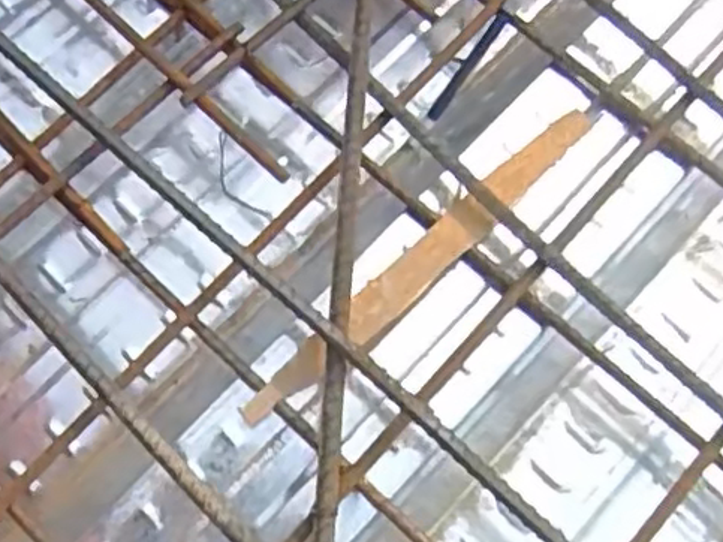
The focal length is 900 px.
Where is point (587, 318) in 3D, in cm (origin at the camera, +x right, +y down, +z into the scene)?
(14.9, 3.1, 61.2)

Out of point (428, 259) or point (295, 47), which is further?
point (295, 47)

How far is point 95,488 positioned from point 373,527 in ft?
0.613

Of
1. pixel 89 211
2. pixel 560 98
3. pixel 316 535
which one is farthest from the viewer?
pixel 560 98

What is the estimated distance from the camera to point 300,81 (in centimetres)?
67.8

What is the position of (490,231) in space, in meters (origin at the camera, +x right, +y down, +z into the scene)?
(0.083, -0.026, 0.592)

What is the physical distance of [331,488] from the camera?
1.702ft

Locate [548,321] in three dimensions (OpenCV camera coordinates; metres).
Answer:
(0.118, 0.031, 0.584)

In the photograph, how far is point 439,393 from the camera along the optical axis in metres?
0.572

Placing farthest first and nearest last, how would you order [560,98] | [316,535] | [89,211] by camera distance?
1. [560,98]
2. [89,211]
3. [316,535]

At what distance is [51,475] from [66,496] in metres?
0.017

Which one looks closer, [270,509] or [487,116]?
[270,509]

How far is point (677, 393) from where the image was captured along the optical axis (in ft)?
2.075

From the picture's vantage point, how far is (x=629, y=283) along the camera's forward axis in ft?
2.065

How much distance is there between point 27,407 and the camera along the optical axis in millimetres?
601

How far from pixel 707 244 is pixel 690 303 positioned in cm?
4.3

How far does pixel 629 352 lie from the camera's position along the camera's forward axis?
632 millimetres

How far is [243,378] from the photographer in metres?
0.558

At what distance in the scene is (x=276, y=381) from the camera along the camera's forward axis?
0.551 m

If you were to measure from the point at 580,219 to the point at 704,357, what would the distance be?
0.147 meters

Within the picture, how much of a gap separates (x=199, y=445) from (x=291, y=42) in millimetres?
305

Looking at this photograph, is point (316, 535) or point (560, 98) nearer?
point (316, 535)

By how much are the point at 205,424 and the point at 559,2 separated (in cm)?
40.8
